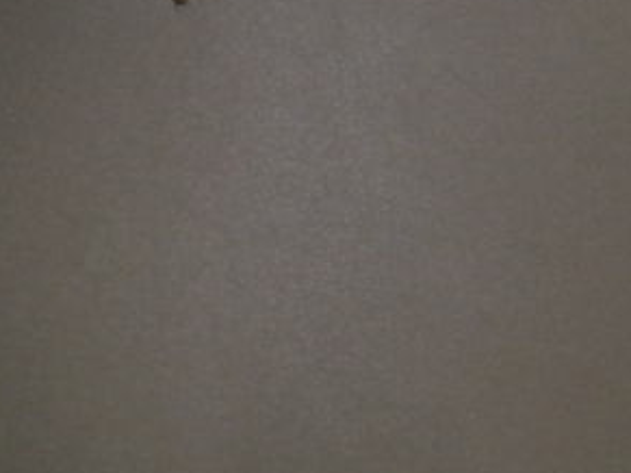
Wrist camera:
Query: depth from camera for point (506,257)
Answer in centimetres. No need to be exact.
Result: 22 centimetres
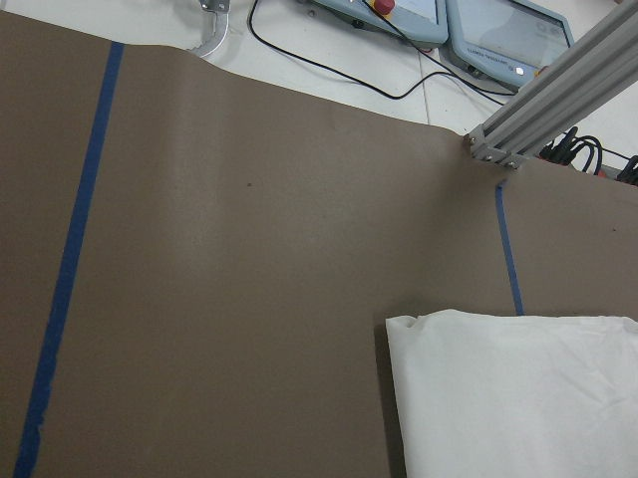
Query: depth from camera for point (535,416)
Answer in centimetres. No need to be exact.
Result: 41 centimetres
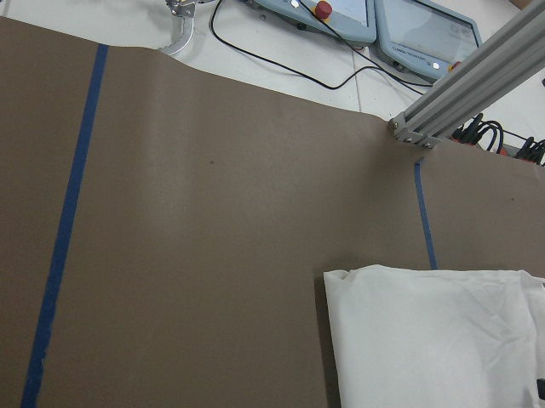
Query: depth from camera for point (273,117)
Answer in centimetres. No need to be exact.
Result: 46 centimetres
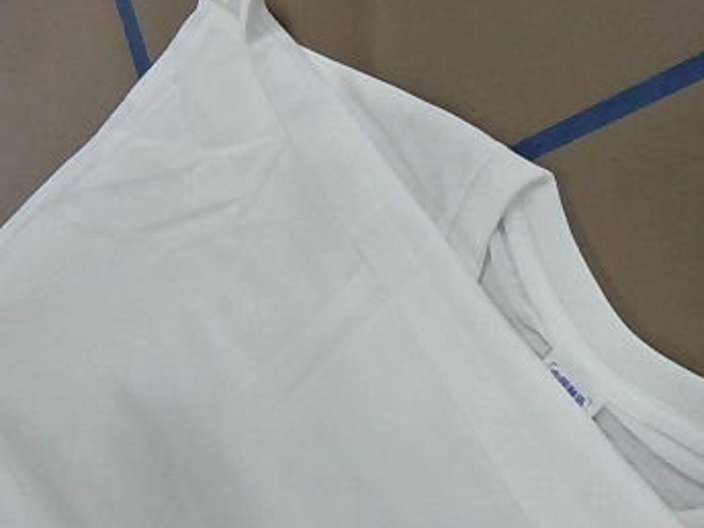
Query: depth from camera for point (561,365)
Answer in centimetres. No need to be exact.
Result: 38 centimetres
